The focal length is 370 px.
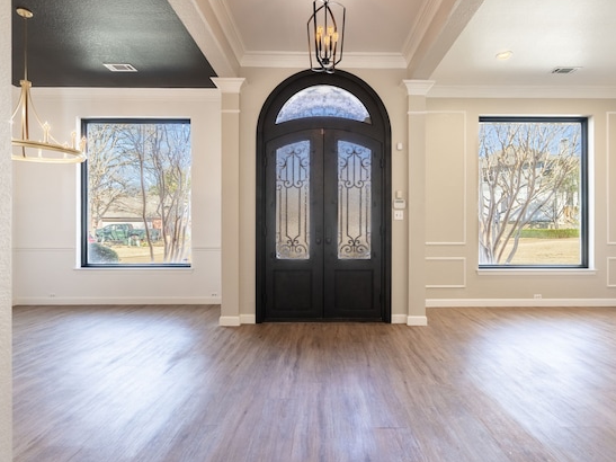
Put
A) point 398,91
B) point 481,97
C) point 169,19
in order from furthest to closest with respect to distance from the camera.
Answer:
point 481,97, point 398,91, point 169,19

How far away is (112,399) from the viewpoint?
105 inches

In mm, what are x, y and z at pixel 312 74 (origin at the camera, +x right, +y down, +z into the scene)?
(60, -1961, 4653)

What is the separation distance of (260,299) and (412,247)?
200 centimetres

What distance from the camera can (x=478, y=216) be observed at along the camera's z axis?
5.53 metres

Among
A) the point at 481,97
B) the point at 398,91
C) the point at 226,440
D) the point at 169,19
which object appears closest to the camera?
the point at 226,440

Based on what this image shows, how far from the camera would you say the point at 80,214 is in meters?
5.82

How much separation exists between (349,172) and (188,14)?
2454 millimetres

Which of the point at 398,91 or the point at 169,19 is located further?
the point at 398,91

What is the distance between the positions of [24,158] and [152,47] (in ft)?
5.85

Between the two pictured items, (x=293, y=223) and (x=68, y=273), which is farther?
(x=68, y=273)

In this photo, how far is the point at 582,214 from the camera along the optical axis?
5672mm

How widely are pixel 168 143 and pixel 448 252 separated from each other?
15.2 ft

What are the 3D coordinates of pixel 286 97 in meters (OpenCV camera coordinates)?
(-0.27, -1.70, 4.72)

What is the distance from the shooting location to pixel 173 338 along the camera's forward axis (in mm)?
4080

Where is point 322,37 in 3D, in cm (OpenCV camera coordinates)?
(11, -137, 261)

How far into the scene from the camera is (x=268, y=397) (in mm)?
2669

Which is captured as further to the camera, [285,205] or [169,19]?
[285,205]

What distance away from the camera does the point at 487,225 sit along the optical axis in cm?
569

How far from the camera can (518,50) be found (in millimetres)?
4339

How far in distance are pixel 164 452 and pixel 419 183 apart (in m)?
3.78

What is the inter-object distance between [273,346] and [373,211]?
2.06 meters

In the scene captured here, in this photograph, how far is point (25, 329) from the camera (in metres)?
4.42
